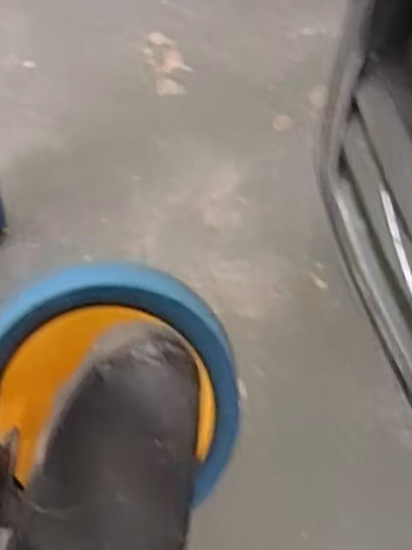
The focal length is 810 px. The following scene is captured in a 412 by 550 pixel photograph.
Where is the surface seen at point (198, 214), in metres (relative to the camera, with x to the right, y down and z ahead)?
(-0.007, -0.062, 0.813)

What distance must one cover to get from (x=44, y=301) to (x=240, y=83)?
1.744 feet

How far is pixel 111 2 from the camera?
952 millimetres

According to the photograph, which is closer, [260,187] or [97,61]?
[260,187]

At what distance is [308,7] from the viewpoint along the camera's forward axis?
950mm

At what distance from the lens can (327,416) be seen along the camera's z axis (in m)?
0.732

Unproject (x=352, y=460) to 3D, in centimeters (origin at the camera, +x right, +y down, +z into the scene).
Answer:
(12.1, 15.1, 71.3)

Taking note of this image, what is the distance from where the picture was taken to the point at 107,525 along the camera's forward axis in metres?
0.365

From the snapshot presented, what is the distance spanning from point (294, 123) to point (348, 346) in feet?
0.829

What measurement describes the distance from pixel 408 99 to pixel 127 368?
0.937ft

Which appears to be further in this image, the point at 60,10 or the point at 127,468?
the point at 60,10

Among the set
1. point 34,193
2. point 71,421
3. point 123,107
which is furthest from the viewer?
point 123,107

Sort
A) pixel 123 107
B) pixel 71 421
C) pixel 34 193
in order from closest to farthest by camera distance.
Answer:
pixel 71 421
pixel 34 193
pixel 123 107

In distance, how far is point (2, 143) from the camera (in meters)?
0.828

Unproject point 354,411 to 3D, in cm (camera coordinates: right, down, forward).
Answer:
(12.7, 11.4, 73.3)

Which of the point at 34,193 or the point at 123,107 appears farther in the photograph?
the point at 123,107

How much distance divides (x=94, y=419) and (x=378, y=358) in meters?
0.443

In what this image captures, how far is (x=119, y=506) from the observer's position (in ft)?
1.200

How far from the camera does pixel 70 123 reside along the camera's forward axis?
2.821ft

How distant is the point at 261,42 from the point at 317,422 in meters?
0.442

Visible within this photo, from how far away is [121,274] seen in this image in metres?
0.442

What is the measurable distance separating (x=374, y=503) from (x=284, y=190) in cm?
29.9

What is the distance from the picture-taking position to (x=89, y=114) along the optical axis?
87.1cm
